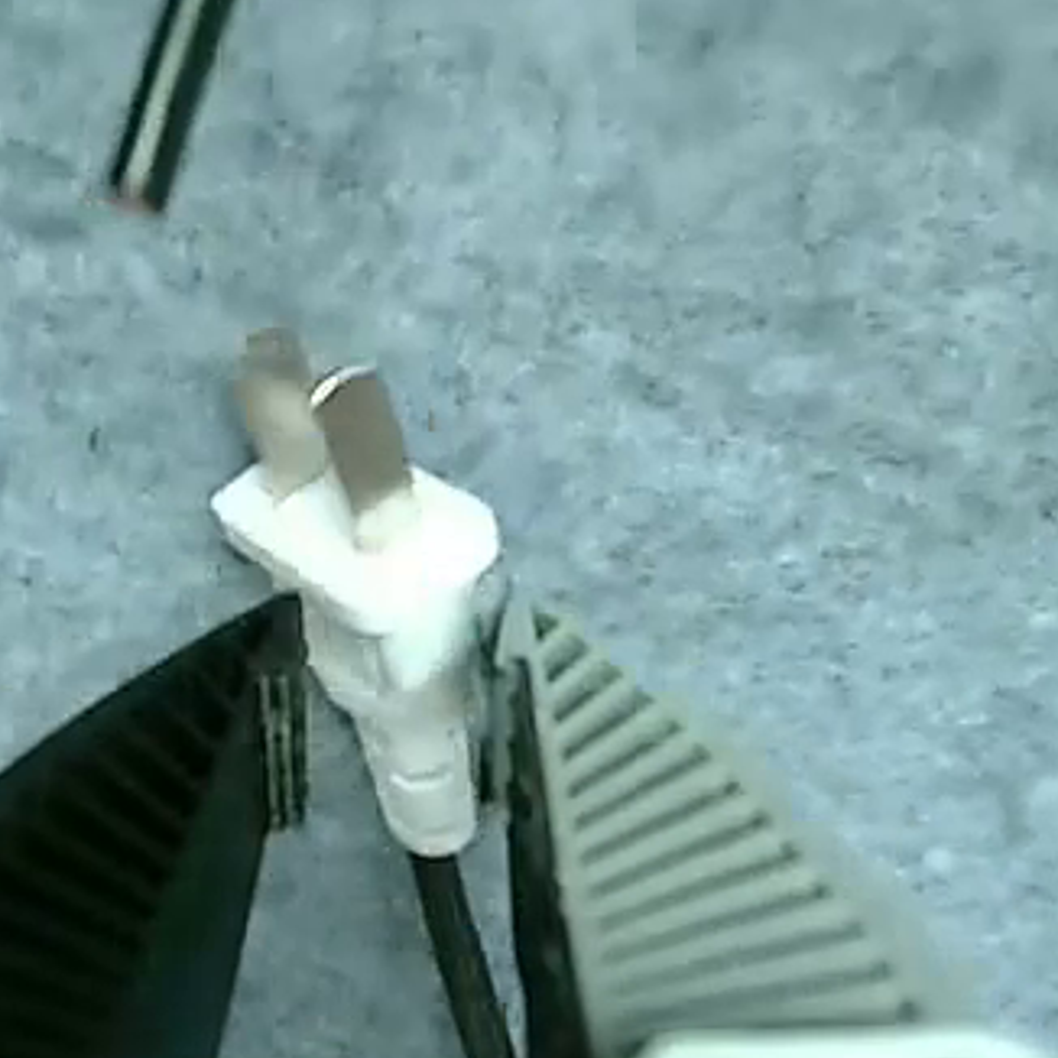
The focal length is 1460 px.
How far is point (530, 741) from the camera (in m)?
0.111
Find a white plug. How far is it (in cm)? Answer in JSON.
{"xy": [381, 543], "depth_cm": 12.5}
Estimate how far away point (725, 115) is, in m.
0.126
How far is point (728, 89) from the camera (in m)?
0.125
